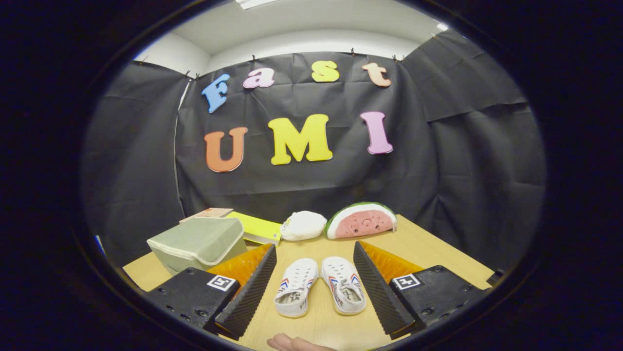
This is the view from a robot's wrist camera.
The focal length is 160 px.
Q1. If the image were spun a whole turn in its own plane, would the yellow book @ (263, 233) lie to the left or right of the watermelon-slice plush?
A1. Left.

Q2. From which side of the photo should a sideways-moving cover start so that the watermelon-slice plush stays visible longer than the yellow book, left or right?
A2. Left.

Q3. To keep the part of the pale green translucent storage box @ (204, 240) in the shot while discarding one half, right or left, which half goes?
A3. Right.

